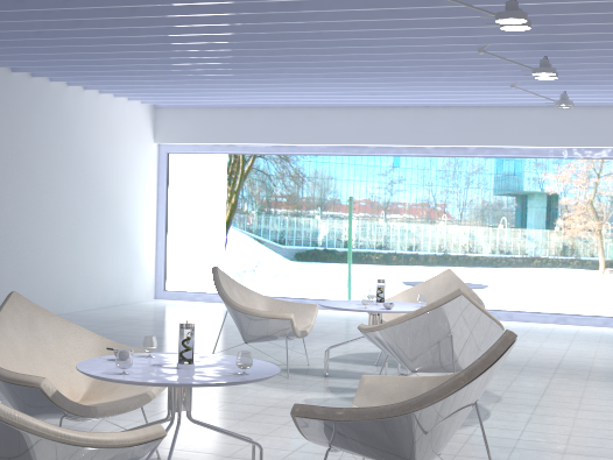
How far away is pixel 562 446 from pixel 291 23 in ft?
11.8

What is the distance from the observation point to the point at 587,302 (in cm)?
1328

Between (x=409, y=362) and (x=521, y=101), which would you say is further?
(x=521, y=101)

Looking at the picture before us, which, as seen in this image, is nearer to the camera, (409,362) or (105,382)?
(105,382)

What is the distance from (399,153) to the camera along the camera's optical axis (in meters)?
12.3

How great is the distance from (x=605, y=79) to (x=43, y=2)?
5.15 meters

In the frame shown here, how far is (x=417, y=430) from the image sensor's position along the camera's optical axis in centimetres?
372

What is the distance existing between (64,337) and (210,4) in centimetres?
279

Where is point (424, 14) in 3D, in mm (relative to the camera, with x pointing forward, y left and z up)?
(6762, -762, 1388)

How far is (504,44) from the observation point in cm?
800

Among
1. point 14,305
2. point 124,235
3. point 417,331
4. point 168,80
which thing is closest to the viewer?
point 14,305

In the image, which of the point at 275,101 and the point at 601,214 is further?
the point at 601,214

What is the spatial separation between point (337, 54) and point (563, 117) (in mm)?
4165

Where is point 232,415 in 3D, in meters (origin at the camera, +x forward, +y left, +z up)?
(5.89, 0.43, -1.07)

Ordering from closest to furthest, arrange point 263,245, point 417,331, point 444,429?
point 444,429 → point 417,331 → point 263,245

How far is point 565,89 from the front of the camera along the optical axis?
10243 millimetres

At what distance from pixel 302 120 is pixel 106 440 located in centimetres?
968

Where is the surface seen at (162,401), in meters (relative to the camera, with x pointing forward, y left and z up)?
(6.25, 0.88, -1.05)

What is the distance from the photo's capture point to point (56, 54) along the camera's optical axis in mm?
9172

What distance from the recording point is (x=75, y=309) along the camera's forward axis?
11400mm

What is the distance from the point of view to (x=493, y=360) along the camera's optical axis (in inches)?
150

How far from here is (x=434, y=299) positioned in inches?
332

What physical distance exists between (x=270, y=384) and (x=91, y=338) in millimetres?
2181
